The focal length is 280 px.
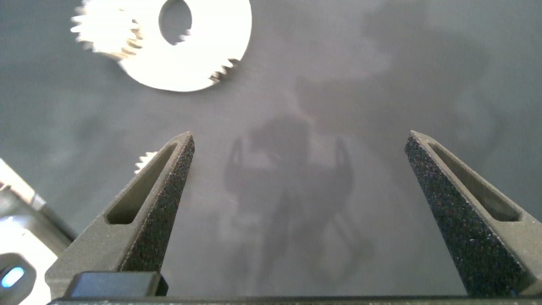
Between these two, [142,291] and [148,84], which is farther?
[148,84]

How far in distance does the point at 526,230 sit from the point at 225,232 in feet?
0.871

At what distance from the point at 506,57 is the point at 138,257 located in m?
0.346

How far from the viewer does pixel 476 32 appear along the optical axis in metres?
0.265

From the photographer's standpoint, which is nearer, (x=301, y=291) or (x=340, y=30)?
(x=340, y=30)

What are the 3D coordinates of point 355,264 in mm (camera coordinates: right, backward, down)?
(87, -295, 120)

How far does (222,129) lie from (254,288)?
17.9 cm

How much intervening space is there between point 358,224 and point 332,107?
0.127 metres

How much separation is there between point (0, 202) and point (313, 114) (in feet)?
1.405

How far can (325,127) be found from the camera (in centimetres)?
28.2

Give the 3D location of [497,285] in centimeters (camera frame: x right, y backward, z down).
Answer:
(5.9, -7.2, 3.5)

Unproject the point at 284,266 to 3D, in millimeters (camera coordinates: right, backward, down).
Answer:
(10, -300, 124)

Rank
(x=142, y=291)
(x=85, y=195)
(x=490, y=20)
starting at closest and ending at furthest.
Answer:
(x=142, y=291), (x=490, y=20), (x=85, y=195)

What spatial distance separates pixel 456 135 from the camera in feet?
0.903

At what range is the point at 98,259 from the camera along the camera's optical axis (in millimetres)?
66

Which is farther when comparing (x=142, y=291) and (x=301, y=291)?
(x=301, y=291)

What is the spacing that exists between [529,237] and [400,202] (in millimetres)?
226

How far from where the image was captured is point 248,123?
0.940ft

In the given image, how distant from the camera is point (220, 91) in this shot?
0.285m

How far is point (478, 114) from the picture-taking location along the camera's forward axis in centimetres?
27.2

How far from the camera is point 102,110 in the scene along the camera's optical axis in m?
0.294

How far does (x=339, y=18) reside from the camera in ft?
0.887

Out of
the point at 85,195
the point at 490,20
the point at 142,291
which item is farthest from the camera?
the point at 85,195
